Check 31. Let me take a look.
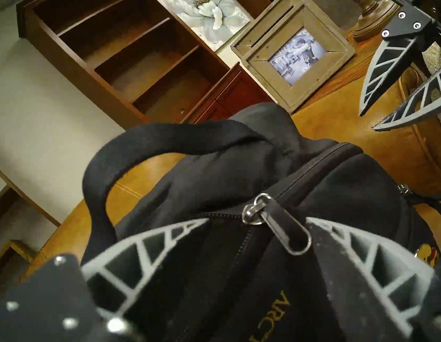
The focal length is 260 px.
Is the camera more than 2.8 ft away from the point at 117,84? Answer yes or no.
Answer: Yes
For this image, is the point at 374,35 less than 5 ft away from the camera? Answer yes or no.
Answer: Yes
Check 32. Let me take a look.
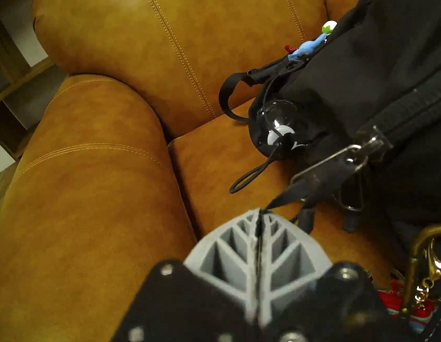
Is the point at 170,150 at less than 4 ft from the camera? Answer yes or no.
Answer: Yes
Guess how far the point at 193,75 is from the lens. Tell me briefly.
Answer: It's roughly 2 ft from the lens.
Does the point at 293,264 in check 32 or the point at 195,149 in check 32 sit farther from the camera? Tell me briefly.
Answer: That would be the point at 195,149 in check 32.
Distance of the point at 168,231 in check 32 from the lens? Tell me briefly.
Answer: It's roughly 1 ft from the lens.
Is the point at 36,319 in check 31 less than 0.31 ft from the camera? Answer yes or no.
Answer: Yes
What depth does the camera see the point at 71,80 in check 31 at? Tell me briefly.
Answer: Around 6 ft.
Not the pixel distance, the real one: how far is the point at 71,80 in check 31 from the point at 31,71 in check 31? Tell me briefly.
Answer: Best guess: 1 ft.
